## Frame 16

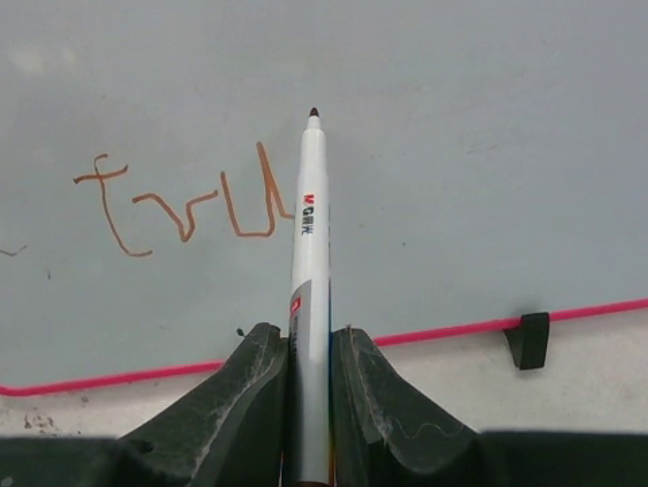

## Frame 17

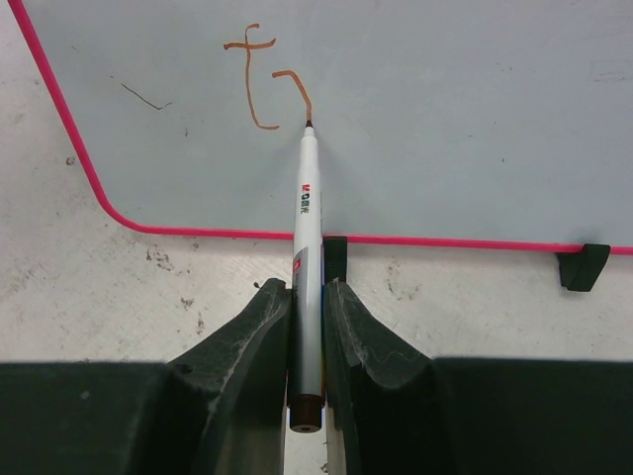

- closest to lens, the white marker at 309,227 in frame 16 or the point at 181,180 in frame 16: the white marker at 309,227 in frame 16
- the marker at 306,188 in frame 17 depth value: 0.166m
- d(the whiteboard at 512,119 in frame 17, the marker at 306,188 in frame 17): 0.101m
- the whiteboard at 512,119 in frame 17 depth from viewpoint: 0.190m
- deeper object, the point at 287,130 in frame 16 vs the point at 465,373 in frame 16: the point at 465,373 in frame 16
